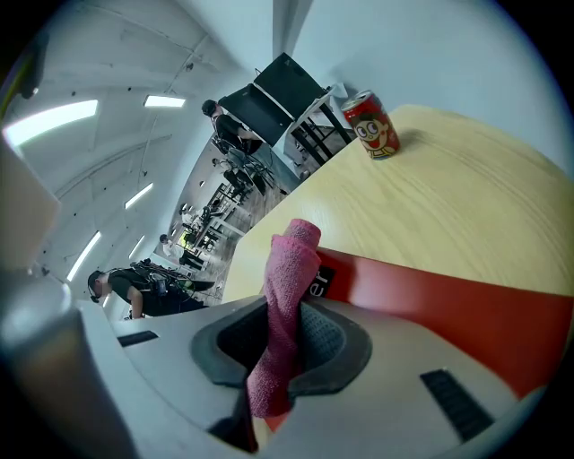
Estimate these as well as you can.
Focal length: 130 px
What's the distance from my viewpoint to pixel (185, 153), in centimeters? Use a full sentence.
The distance between the lens and pixel (185, 153) is 358.4 cm.
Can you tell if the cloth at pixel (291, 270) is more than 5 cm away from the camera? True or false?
True
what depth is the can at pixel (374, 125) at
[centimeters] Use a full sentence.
From where the picture was taken, the can at pixel (374, 125) is about 12.6 cm away.
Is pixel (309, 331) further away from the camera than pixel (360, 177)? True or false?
False
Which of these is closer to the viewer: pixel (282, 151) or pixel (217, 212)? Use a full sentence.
Between pixel (282, 151) and pixel (217, 212), the one more in the foreground is pixel (282, 151).
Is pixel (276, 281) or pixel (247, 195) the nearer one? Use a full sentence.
The nearer to the camera, of pixel (276, 281) and pixel (247, 195), is pixel (276, 281).
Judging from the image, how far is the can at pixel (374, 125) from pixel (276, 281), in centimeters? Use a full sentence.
The estimated distance from pixel (276, 281) to the can at pixel (374, 125) is 19.9 cm.
